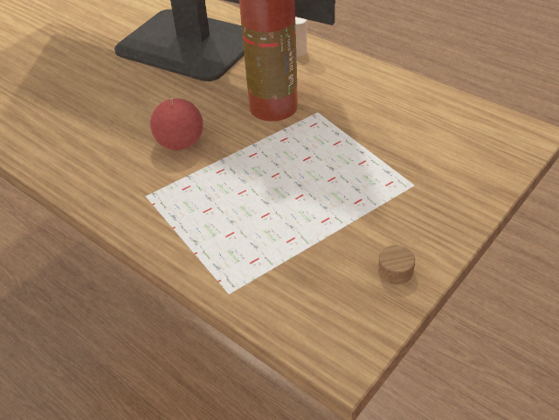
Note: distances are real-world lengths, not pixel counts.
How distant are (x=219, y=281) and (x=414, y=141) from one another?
0.363 metres

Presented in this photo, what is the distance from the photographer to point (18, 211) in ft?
6.618

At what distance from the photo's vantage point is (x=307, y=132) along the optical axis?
95.7cm

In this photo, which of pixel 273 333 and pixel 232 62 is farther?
pixel 232 62

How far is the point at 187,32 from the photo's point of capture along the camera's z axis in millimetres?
1136

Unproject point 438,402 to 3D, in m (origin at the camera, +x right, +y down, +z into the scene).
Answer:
(0.369, 0.446, 1.502)

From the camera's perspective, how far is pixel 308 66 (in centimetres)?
108.3

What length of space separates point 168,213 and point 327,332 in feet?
0.910

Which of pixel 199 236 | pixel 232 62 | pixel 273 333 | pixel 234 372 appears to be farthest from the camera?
pixel 234 372

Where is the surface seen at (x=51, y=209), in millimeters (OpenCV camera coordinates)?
(-317, -1, 895)

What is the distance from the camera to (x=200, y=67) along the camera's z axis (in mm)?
1075

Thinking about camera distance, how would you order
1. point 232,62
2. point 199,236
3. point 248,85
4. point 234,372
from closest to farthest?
point 199,236 → point 248,85 → point 232,62 → point 234,372

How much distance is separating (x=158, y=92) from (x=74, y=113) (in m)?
0.136

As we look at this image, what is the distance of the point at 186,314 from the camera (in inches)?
67.31

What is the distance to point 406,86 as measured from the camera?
1.029m

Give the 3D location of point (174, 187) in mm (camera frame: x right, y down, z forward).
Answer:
(-144, -31, 885)

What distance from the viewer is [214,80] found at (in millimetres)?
1064

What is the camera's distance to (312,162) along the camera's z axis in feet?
2.983

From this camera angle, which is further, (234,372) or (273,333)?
(234,372)

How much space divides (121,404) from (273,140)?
892 millimetres

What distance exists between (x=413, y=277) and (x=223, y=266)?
0.227 metres

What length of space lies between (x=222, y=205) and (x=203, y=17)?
0.419 metres

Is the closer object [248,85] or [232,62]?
[248,85]
